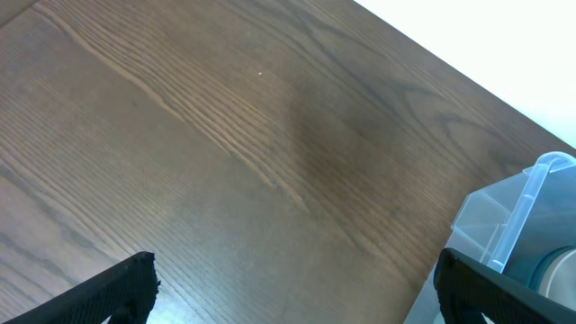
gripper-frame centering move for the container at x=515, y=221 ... Right 22.7 cm, down 10.9 cm
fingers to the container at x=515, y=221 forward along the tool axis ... 16.5 cm
